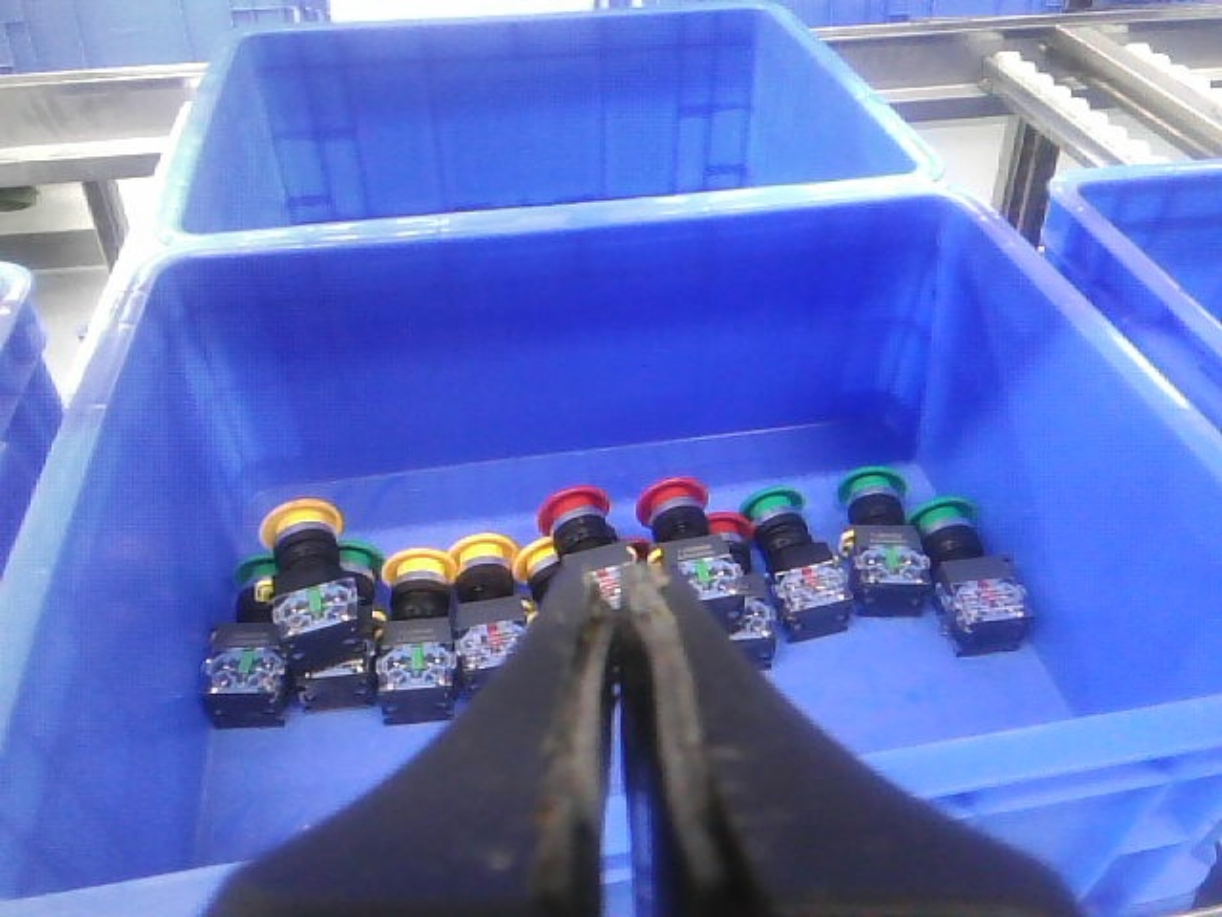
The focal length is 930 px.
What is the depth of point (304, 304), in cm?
47.5
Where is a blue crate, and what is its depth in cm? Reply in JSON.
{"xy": [358, 123], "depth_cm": 74.2}
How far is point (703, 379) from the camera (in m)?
0.555
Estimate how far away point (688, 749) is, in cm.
7.7
